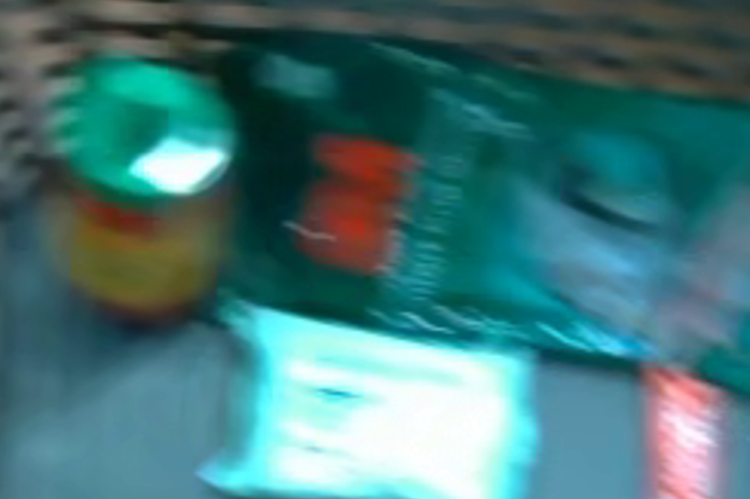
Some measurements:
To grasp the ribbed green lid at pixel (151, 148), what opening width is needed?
about 4.9 cm
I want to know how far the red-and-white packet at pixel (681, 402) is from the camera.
about 46.0 cm
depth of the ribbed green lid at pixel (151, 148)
about 30.3 cm
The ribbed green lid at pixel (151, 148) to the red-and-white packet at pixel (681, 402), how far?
about 27.8 cm
